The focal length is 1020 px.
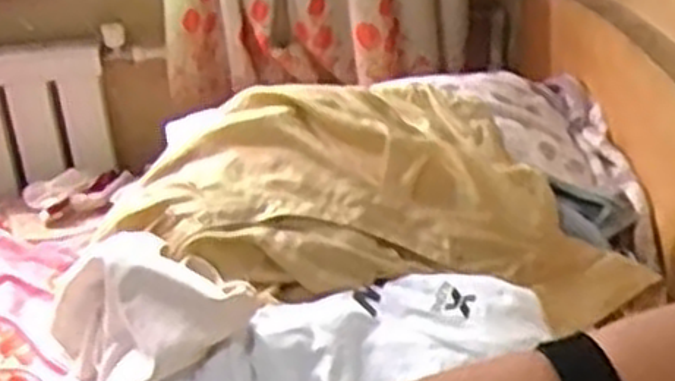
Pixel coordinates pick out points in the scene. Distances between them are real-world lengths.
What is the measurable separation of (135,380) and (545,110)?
0.626 metres

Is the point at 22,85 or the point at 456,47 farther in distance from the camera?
the point at 456,47

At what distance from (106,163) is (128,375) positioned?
0.846 metres

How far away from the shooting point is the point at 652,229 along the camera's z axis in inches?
45.99

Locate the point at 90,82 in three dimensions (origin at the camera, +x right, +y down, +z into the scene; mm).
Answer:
(-403, -175, 1644)

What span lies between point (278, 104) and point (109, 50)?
624 millimetres

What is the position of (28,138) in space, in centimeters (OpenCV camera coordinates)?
(-50.7, -8.5, 165.7)

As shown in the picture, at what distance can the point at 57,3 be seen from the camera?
5.068ft

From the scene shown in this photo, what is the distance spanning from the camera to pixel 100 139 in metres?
1.723

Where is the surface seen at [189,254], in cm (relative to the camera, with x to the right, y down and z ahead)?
(-14.7, 6.3, 101.2)

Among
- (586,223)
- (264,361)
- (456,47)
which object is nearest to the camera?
(264,361)

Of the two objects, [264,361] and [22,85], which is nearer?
[264,361]

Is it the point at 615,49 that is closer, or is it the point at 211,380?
the point at 211,380

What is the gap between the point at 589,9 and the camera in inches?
53.94

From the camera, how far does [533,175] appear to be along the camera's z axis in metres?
1.097

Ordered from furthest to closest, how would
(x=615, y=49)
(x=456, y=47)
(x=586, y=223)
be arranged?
(x=456, y=47), (x=615, y=49), (x=586, y=223)

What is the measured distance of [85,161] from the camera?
172.7cm

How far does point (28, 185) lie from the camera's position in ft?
5.402

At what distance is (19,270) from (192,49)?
452 millimetres

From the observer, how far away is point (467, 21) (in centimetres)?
176.2

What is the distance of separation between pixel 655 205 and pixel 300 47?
0.682m

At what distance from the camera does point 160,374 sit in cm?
93.6

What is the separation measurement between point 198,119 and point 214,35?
1.783ft
